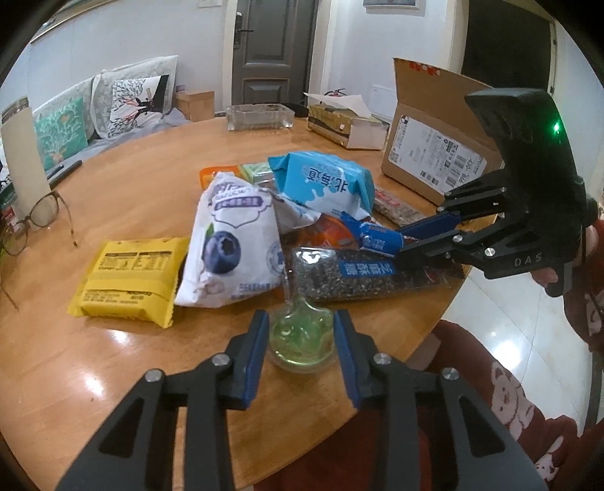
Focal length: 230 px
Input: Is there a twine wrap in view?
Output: No.
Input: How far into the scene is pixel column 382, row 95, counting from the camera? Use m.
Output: 1.551 m.
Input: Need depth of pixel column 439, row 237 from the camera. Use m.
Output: 0.138 m.
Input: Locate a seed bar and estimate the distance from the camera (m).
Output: column 362, row 274, 0.151 m
